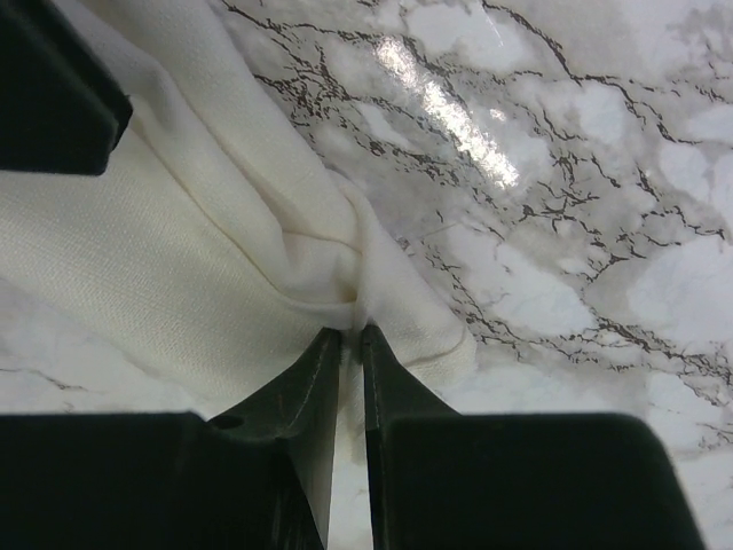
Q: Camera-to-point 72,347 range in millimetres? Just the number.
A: 152
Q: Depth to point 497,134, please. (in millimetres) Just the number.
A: 133
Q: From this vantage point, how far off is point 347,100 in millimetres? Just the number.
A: 123
